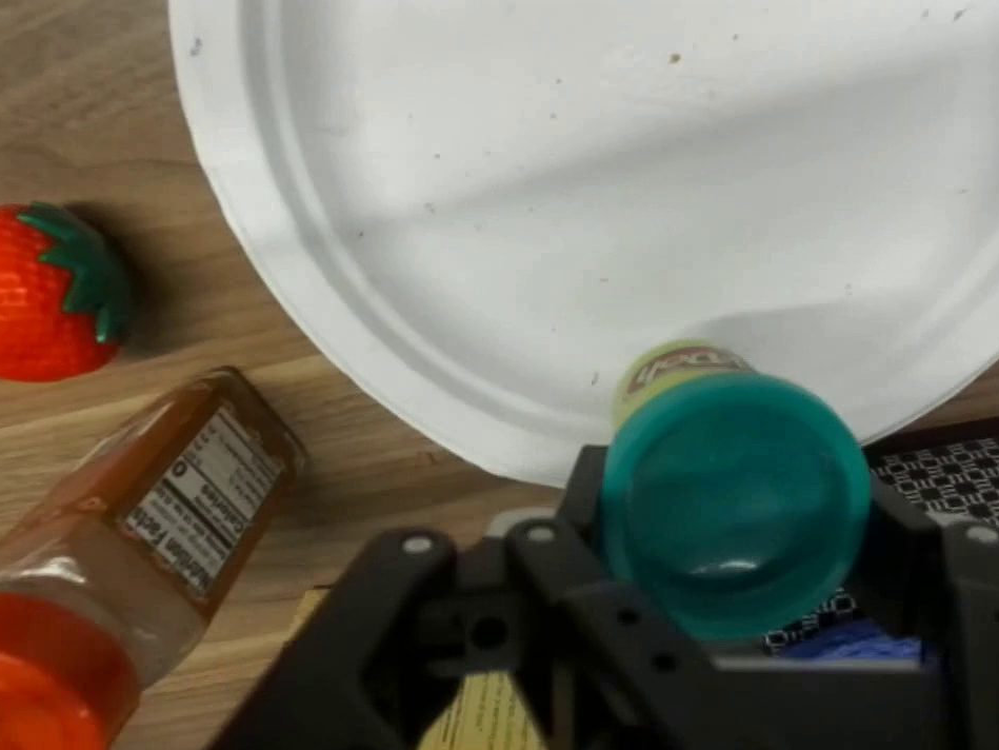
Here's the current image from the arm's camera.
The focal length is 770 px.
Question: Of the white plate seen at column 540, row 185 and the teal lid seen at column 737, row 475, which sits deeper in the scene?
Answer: Comparing the teal lid seen at column 737, row 475 and the white plate seen at column 540, row 185, the more distant object is the white plate.

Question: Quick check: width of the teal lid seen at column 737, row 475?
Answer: To grasp the teal lid seen at column 737, row 475, the gripper must open about 5.0 centimeters.

